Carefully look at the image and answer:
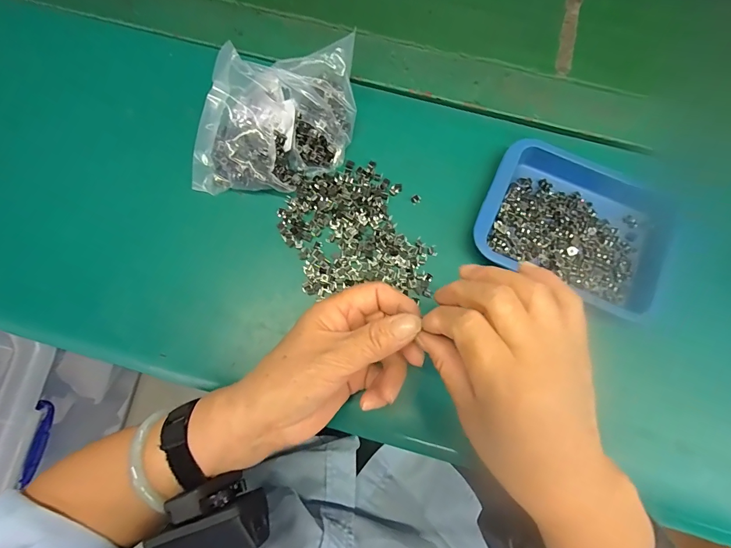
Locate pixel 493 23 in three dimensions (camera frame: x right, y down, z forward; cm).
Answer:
(13.3, -26.1, 39.1)

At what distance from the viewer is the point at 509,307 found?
0.188 metres

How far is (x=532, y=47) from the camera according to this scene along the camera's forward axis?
0.379 m

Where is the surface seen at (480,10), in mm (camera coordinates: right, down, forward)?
(121, -278, 396)

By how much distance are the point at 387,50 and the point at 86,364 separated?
90.9 centimetres

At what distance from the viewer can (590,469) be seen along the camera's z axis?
193 millimetres

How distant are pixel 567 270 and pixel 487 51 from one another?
0.239 meters

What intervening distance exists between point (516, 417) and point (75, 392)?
99.3 cm

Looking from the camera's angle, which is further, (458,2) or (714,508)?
(458,2)

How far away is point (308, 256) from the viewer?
31.9 cm

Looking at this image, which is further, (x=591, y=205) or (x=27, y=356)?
(x=27, y=356)

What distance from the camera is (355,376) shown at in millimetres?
266

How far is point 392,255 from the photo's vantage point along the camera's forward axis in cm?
31.7

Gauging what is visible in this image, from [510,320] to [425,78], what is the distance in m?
0.273

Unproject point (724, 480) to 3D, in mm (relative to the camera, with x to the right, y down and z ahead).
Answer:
(270, 155, 282)

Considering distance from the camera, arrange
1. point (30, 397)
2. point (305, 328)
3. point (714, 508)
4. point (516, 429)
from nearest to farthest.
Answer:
1. point (516, 429)
2. point (305, 328)
3. point (714, 508)
4. point (30, 397)

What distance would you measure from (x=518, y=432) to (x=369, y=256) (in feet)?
0.591

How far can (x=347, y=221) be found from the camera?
0.323 metres

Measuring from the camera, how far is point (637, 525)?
19.6 centimetres

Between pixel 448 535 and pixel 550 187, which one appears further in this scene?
pixel 448 535

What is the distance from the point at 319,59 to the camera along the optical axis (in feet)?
1.029

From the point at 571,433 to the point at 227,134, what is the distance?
12.29 inches

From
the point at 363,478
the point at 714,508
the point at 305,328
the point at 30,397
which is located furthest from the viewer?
the point at 30,397
